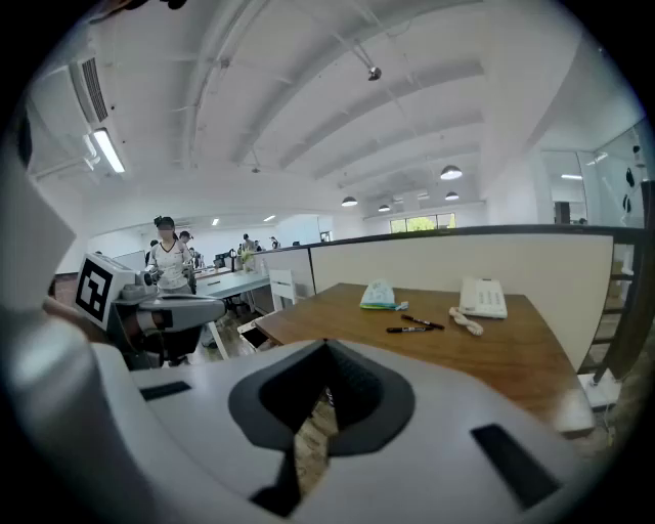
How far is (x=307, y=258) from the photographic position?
4.041ft

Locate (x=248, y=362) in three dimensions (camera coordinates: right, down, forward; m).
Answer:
(-0.041, 0.050, 0.064)

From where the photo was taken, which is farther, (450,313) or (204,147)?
(204,147)

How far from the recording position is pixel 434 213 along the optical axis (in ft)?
15.39

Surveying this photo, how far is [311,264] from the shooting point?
47.81 inches

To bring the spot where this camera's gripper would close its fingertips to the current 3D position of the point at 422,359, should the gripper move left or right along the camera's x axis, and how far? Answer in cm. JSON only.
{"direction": "right", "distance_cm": 22.3}

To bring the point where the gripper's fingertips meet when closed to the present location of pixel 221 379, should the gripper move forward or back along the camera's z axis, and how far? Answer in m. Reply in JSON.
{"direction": "back", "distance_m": 0.061}

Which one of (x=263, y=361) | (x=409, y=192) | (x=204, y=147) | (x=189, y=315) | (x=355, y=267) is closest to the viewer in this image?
(x=263, y=361)

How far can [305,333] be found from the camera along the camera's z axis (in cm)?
49.6

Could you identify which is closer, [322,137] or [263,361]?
[263,361]

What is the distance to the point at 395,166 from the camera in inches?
161.73

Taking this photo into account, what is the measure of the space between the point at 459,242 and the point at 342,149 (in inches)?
174.42

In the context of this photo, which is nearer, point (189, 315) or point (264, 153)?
point (189, 315)

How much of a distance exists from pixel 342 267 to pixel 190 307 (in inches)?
35.75

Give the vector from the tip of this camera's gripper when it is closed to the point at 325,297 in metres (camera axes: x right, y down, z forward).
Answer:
(-0.014, 0.129, 0.700)

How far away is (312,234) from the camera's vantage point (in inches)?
201.37

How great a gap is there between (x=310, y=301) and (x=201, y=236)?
5.57 metres

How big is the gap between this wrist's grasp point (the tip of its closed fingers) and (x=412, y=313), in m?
0.52

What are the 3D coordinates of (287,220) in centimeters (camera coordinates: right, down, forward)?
(-150.5, -149.6, 520.4)

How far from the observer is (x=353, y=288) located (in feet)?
2.94

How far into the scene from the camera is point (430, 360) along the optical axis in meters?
0.28

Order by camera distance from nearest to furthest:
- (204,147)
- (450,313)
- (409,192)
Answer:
(450,313) → (204,147) → (409,192)

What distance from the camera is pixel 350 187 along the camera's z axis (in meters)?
5.48

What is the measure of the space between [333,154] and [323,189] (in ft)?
4.82

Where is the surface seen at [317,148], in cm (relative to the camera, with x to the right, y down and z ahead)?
(-32.9, -310.1, 361.6)

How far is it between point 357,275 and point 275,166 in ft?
14.89

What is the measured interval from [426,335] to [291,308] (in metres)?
0.57
